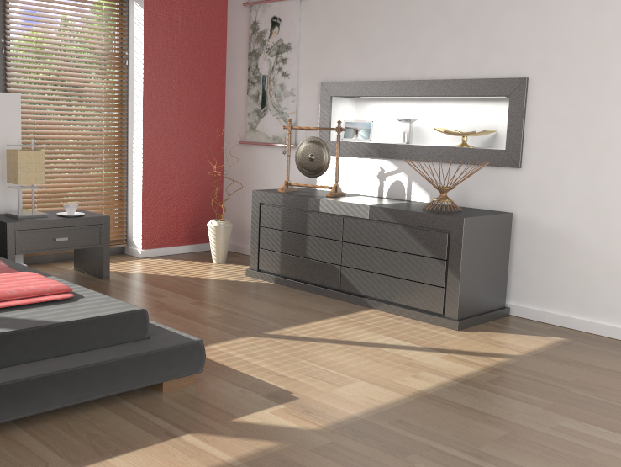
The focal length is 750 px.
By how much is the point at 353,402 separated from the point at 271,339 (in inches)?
34.9

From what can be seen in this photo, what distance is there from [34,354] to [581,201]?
292cm

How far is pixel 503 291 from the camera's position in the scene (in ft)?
14.3

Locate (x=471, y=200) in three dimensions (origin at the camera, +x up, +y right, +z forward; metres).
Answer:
(0.20, 0.98, 4.58)

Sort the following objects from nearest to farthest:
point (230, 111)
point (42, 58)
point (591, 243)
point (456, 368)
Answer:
point (456, 368)
point (591, 243)
point (42, 58)
point (230, 111)

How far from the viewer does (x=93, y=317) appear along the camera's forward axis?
2.80m

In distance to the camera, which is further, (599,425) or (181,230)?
(181,230)

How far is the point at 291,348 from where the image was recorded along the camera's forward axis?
11.7ft

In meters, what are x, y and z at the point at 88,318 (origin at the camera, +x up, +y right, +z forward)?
(-0.32, -0.84, 2.79)

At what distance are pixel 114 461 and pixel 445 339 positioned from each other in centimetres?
203

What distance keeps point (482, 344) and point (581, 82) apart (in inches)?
59.4

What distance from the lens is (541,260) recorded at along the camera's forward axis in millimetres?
4290

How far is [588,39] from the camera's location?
4012 millimetres

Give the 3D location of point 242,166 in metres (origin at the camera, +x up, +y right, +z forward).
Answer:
(0.55, -0.55, 6.05)

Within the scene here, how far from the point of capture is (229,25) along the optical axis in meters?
6.03

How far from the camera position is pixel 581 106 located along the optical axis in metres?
4.07

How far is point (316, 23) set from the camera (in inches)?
211

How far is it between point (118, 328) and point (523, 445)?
5.07ft

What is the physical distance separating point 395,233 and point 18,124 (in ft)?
8.37

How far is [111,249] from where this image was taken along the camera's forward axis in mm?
5780

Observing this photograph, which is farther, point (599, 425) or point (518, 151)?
point (518, 151)

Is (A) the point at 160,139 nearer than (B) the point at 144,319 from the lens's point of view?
No

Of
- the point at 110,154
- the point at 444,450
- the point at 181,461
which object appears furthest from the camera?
the point at 110,154
